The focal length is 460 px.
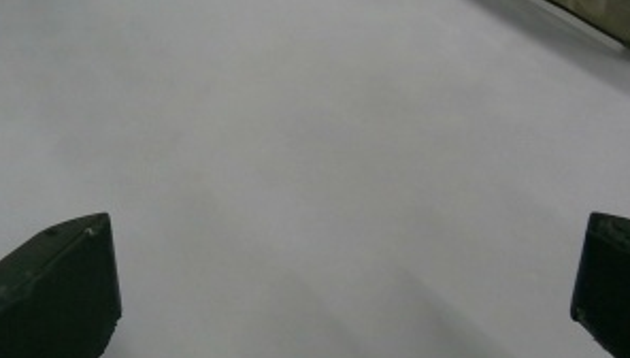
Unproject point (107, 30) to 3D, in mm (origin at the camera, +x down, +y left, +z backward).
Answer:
(-60, 84, -188)

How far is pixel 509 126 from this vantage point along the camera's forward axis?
0.536 ft

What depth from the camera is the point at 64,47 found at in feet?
0.602

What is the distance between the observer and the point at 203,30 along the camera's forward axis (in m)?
0.188

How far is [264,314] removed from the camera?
12.9 centimetres

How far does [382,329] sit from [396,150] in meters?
0.061

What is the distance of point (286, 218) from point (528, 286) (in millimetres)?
74

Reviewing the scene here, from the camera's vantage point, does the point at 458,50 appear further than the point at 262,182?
Yes

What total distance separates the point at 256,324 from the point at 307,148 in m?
0.061

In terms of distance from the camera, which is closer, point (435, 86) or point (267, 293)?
point (267, 293)

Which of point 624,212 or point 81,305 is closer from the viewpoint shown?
point 81,305

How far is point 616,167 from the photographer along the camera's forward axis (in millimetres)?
155

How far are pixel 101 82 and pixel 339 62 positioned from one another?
90mm

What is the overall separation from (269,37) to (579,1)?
0.121 m

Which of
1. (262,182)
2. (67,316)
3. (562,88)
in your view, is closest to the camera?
(67,316)

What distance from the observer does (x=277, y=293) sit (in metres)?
0.132

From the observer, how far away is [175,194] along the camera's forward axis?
148 mm

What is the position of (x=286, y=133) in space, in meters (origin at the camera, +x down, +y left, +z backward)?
(-0.016, 0.010, -0.161)

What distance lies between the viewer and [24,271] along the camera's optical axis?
6.3cm

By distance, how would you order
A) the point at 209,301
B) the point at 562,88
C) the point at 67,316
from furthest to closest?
the point at 562,88 → the point at 209,301 → the point at 67,316

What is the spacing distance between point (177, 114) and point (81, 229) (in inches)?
3.81

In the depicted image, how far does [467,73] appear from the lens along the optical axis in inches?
6.93

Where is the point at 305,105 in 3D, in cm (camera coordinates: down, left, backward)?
(-2.6, 0.4, -16.8)
